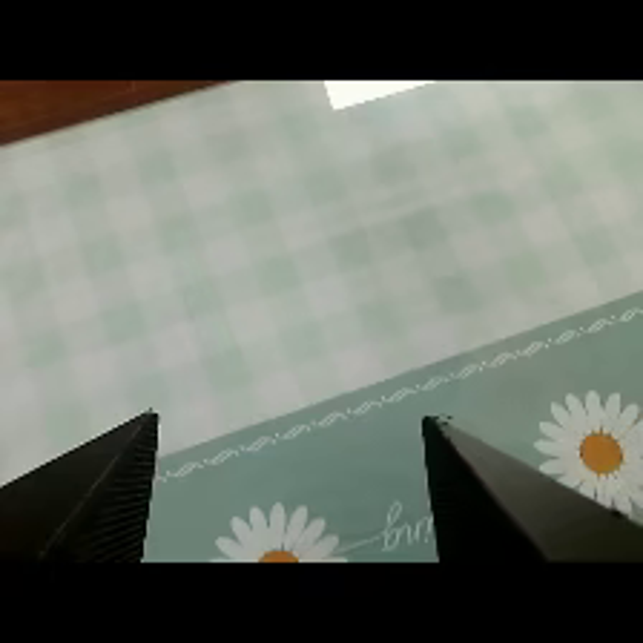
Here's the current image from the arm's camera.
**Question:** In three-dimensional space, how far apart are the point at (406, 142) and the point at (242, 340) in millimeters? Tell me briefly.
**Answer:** About 274 millimeters.

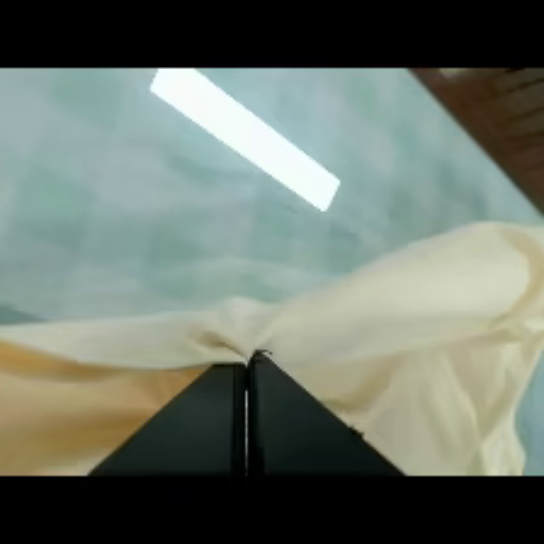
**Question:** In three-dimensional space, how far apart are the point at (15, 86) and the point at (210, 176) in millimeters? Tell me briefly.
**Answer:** About 131 millimeters.

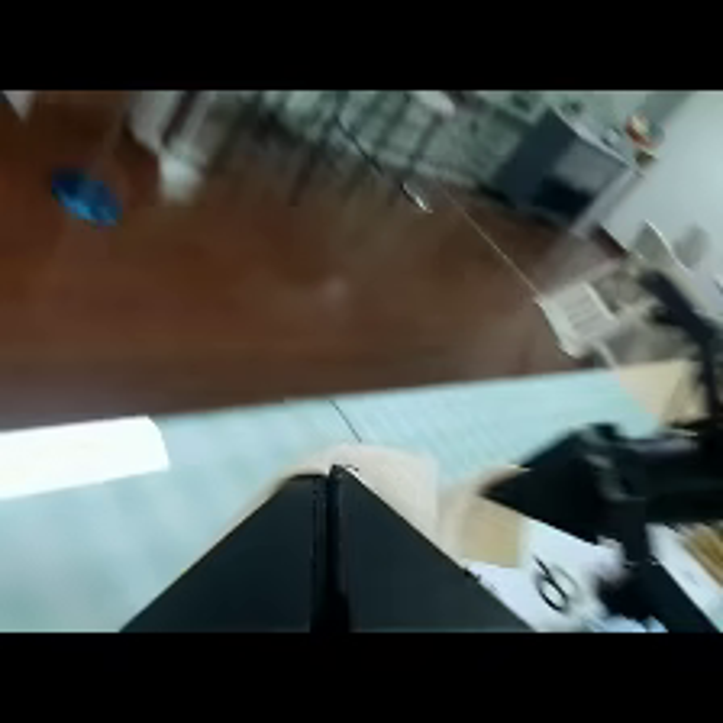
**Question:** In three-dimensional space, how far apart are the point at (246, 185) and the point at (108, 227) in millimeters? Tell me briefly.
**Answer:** About 1033 millimeters.

